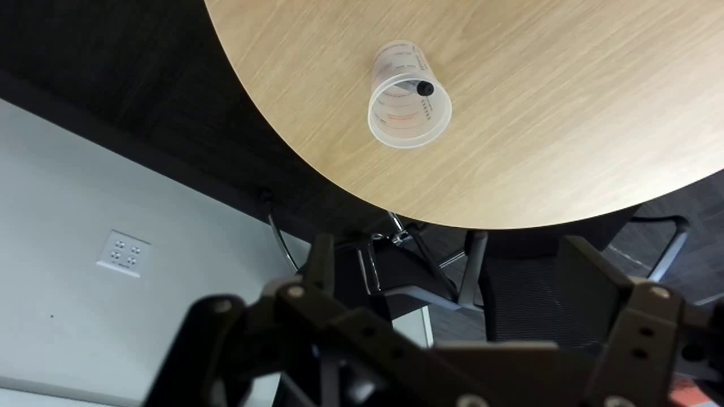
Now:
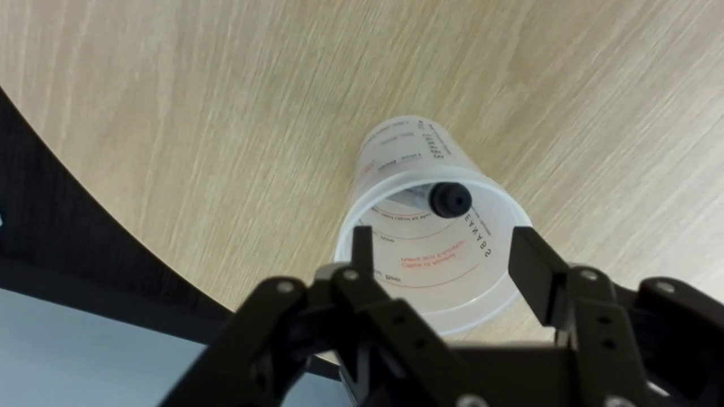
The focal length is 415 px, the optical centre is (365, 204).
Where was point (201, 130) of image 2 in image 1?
[297, 18]
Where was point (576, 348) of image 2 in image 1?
on the gripper
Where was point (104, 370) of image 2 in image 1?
[68, 173]
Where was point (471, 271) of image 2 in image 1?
[419, 124]
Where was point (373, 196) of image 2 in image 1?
[394, 80]
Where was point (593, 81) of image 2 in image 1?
[498, 48]
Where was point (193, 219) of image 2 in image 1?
[272, 66]
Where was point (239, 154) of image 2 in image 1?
[312, 36]
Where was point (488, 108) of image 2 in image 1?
[446, 48]
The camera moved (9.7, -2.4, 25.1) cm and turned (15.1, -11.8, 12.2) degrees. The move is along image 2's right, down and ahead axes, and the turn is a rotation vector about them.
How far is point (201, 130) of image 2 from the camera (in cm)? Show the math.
Match in image 1: (297, 18)
Lens distortion: small
Corrected for the turn = (297, 18) rotated by (-15.1, 11.8, -12.2) degrees = (361, 148)
Disparity in x = 361 - 201 = 160 px
Pixels from centre = 361 - 365 = -4 px
Depth = (focal length × move right - pixels from centre × move ahead) / disparity = (415 × 9.7 - (-4) × 25.1) / 160 = (4025.5 - (-100.4)) / 160 = 4125.9 / 160 = 25.8 cm
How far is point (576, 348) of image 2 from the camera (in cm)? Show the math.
Match in image 1: it moves with the camera, so can't triangulate
Depth ≈ 8.9 cm
